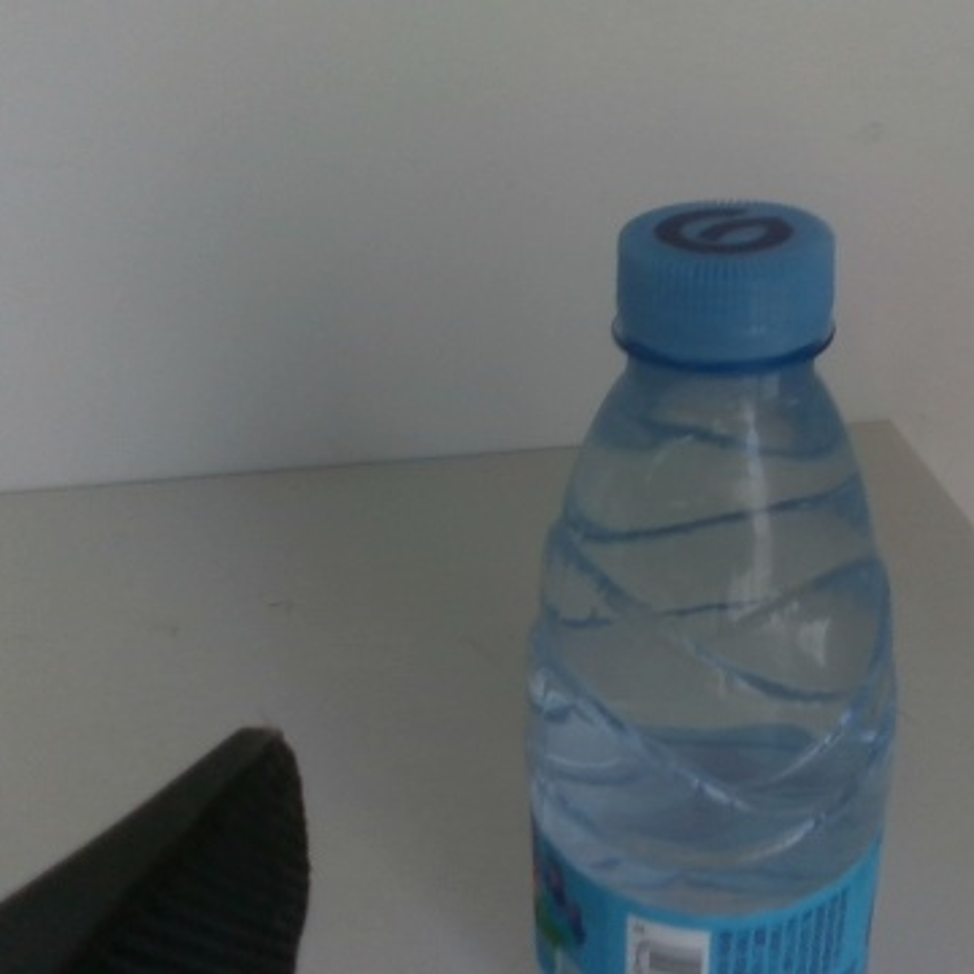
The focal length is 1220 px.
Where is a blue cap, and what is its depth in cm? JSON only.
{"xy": [726, 261], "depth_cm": 16.9}
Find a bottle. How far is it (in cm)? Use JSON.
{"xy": [712, 685], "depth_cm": 19.6}
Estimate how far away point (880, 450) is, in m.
0.471
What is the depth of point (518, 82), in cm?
39.3
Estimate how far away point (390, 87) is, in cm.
38.8
